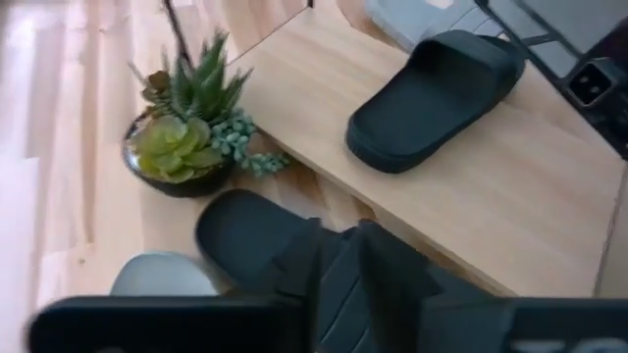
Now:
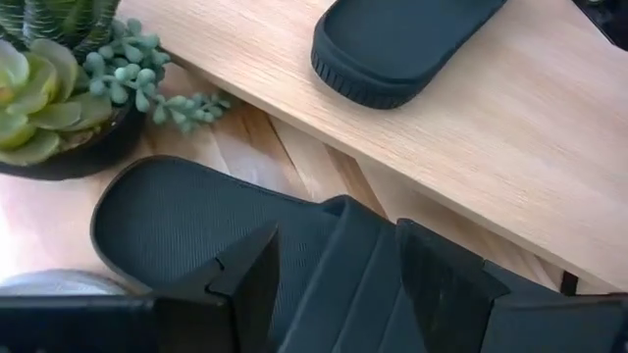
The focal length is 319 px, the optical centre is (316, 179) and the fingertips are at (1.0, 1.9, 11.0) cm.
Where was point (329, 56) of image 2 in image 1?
[354, 135]
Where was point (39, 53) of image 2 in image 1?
[191, 124]
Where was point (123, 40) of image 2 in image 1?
[233, 119]
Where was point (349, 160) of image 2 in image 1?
[368, 209]
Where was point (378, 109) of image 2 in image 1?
[385, 173]
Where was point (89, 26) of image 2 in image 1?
[219, 111]
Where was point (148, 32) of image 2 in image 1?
[246, 114]
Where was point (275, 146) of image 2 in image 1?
[316, 194]
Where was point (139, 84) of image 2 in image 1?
[238, 144]
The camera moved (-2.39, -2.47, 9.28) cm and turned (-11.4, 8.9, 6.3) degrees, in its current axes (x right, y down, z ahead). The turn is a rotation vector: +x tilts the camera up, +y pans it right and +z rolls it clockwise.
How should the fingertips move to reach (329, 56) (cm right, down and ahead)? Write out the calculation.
In image 1: (354, 135)
Lens distortion: small
With the camera's turn undone = (354, 135) rotated by (11.4, -8.9, -6.3) degrees = (296, 67)
Disparity in x = 296 − 329 = -33 px
Pixels from centre = 296 − 316 = -20 px
Depth = (focal length × move right − pixels from centre × move ahead) / disparity = (319 × (-2.39) − (-20) × 9.28) / (-33) = (-762.41 − (-185.6)) / (-33) = -576.81 / (-33) = 17.5 cm
Right of the camera = (x − centre x) × depth / focal length = (329 − 316) × 17.5 / 319 = 0.7 cm
Down from the camera = (y − centre y) × depth / focal length = (56 − 179) × 17.5 / 319 = -6.7 cm
From the fingertips = (right, down, depth) − fingertips = (0.7, -6.7, 17.5) − (1.0, 1.9, 11.0) = (-0.3, -8.6, 6.5) cm
Is that point where the fingertips would close? no
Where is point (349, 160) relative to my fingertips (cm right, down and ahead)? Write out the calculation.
In image 1: (368, 209)
Lens distortion: small
With the camera's turn undone = (368, 209) rotated by (11.4, -8.9, -6.3) degrees = (317, 142)
Disparity in x = 317 − 349 = -32 px
Pixels from centre = 317 − 316 = 1 px
Depth = (focal length × move right − pixels from centre × move ahead) / disparity = (319 × (-2.39) − 1 × 9.28) / (-32) = (-762.41 − 9.28) / (-32) = -771.69 / (-32) = 24.1 cm
Right of the camera = (x − centre x) × depth / focal length = (349 − 316) × 24.1 / 319 = 2.5 cm
Down from the camera = (y − centre y) × depth / focal length = (160 − 179) × 24.1 / 319 = -1.4 cm
From the fingertips = (right, down, depth) − fingertips = (2.5, -1.4, 24.1) − (1.0, 1.9, 11.0) = (1.5, -3.3, 13.1) cm
Is that point where the fingertips would close? no
